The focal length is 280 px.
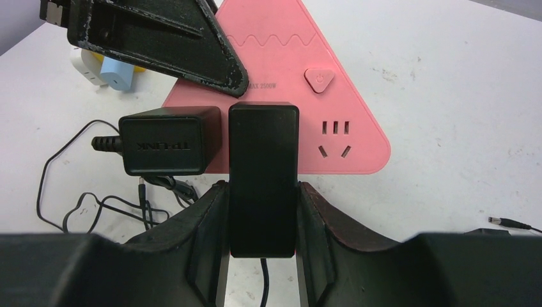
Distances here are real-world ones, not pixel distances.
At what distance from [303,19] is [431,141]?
0.906ft

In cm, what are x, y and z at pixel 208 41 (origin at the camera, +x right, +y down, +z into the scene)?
(-3.1, -5.8, 14.3)

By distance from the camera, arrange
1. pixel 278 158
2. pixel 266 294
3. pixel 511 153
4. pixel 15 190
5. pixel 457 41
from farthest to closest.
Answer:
1. pixel 457 41
2. pixel 15 190
3. pixel 511 153
4. pixel 266 294
5. pixel 278 158

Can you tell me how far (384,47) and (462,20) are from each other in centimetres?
13.4

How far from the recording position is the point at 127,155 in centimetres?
11.9

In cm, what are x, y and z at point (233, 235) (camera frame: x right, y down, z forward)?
(-1.6, 3.6, 12.2)

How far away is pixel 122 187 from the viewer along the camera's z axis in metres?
0.356

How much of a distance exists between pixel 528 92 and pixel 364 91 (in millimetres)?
209

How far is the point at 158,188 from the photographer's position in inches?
13.79

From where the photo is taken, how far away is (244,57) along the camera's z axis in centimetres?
15.2

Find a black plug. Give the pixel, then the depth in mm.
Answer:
[263,173], 120 mm

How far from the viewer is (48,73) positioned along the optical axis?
1.513 feet

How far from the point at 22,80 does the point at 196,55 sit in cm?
49.7

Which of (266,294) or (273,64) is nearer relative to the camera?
(273,64)

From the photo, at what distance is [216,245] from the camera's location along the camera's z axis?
99 mm

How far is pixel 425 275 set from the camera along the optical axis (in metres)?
0.032

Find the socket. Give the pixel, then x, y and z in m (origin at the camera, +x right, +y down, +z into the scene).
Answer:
(333, 109), at (0.036, -0.024, 0.154)

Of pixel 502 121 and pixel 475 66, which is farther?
pixel 475 66

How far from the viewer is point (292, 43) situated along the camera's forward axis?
5.84 inches
